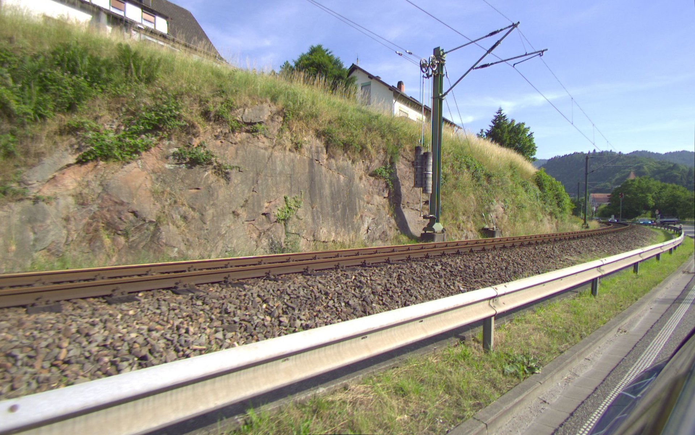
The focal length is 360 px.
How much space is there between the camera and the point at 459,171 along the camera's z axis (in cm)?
1885

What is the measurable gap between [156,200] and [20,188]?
2274 millimetres

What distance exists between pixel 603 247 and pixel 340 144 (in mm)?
10033

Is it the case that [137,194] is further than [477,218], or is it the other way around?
[477,218]

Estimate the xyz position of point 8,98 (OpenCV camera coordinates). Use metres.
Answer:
(-6.34, -2.09, 6.82)

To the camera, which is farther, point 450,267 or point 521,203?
point 521,203

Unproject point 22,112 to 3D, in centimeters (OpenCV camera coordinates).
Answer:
(-585, -176, 655)

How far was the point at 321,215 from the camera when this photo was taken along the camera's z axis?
451 inches

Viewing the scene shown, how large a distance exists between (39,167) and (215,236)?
356cm

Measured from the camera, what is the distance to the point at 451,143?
20.1m

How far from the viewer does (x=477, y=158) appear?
20.6 m

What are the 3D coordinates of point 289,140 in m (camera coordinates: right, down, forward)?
(-1.65, -2.16, 11.06)

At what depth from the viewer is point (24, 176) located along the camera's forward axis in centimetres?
667

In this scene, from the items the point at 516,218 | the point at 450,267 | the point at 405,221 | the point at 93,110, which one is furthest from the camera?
the point at 516,218

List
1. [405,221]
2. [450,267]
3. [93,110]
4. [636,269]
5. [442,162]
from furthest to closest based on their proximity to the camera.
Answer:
[442,162], [405,221], [636,269], [93,110], [450,267]

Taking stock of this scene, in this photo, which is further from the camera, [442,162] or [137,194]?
[442,162]

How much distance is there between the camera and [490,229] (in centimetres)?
1773

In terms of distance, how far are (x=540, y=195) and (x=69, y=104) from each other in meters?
28.5

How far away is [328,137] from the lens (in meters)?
12.3

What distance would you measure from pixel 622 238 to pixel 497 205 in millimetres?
5835

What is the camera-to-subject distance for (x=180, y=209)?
8.31 m

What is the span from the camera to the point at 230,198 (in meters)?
9.21

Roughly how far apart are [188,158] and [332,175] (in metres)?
4.79
